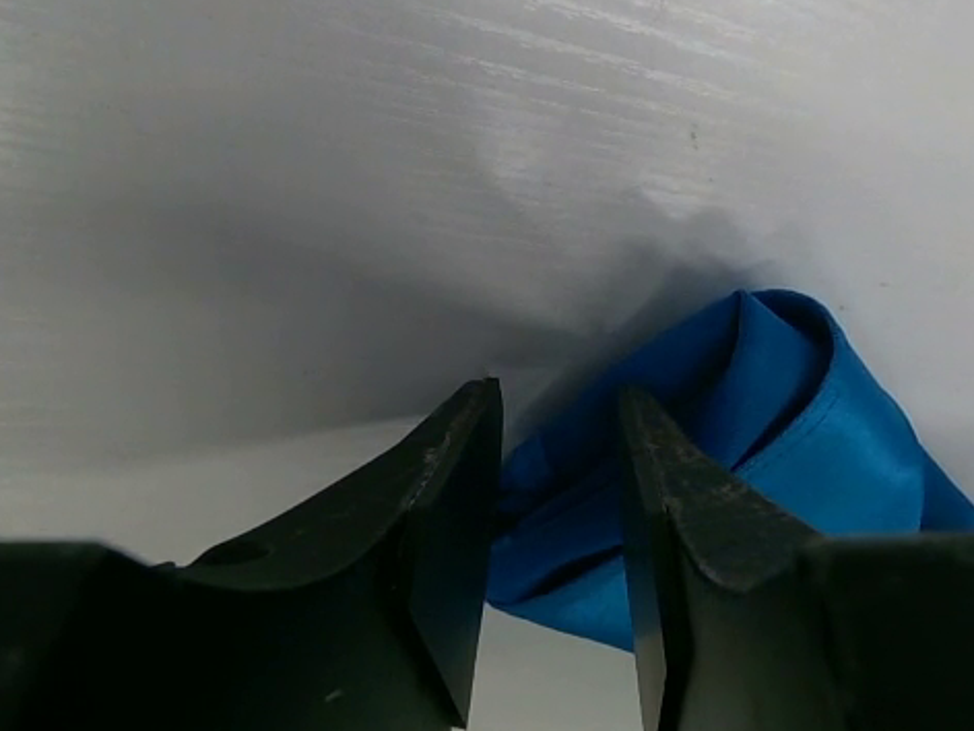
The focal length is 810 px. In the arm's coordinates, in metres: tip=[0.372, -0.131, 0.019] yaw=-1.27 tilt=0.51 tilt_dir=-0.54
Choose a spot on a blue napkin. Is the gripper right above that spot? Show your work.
Blue napkin: pixel (762, 380)
Going straight down, the gripper lands at: (543, 376)
Offset right in the image ≈ 0.032 m
Offset up in the image ≈ 0.006 m
Image right, in the arm's axes = (cos(yaw), sin(yaw)) = (cos(-1.27), sin(-1.27)) = (0.296, -0.955)
Image up, in the arm's axes = (-sin(yaw), cos(yaw)) = (0.955, 0.296)
Move = offset right * image right + offset up * image up = 0.032 * (0.296, -0.955) + 0.006 * (0.955, 0.296) = (0.015, -0.029) m
Target = tip + move = (0.372, -0.131) + (0.015, -0.029) = (0.387, -0.160) m
Length of the move = sqrt(0.015^2 + (-0.029)^2) = 0.033 m
Lined up (within 0.02 m)? 0.033 >= 0.02, so no
